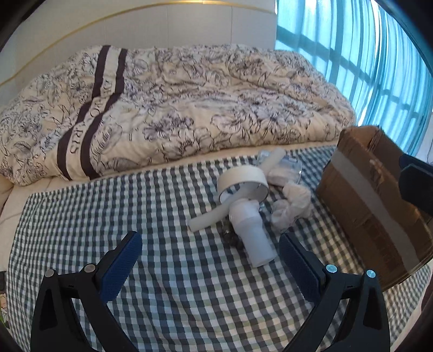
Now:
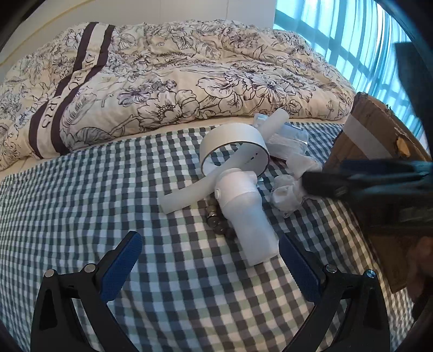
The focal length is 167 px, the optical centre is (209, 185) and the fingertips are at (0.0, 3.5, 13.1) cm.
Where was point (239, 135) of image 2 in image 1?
[247, 176]
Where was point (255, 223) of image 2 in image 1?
[257, 238]
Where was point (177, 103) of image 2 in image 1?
[195, 139]
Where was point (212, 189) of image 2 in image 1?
[226, 213]
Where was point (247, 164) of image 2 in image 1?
[252, 194]
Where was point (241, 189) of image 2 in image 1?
[247, 214]
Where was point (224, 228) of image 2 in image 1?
[236, 241]
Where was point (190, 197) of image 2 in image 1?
[211, 220]
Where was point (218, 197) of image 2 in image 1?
[231, 220]
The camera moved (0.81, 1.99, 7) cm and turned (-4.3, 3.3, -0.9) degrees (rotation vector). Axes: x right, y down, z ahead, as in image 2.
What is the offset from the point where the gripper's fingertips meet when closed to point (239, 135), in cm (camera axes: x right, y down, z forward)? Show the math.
Match in image 1: (247, 176)
Lens distortion: small
Corrected for the turn = (247, 176) rotated by (4.3, -3.3, 0.9) degrees = (237, 164)
Parallax in y = 164 − 135 = 29 px
Pixels from centre = 164 − 185 = -21 px
Depth = (focal length × move down − pixels from centre × move ahead) / parallax = (167 × 1.99 − (-21) × 7) / 29 = (332.33 − (-147)) / 29 = 479.33 / 29 = 16.5 cm
Right of the camera ≈ 3.0 cm
Down from the camera ≈ -5.2 cm
From the fingertips = (right, down, depth) − fingertips = (3.0, -5.2, 16.5) − (0.0, 3.5, 13.1) = (3.0, -8.7, 3.4) cm
If I closed now, would that point be between the fingertips? no
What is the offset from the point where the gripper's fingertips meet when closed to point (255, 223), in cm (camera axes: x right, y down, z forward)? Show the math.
Match in image 1: (257, 238)
Lens distortion: too large to triangulate
Depth ≈ 14.3 cm
Right of the camera = (x − centre x) × depth / focal length = (255 − 209) × 14.3 / 167 = 3.9 cm
Down from the camera = (y − centre y) × depth / focal length = (223 − 185) × 14.3 / 167 = 3.3 cm
From the fingertips = (right, down, depth) − fingertips = (3.9, 3.3, 14.3) − (0.0, 3.5, 13.1) = (3.9, -0.2, 1.2) cm
If I closed now, would that point be between the fingertips? maybe
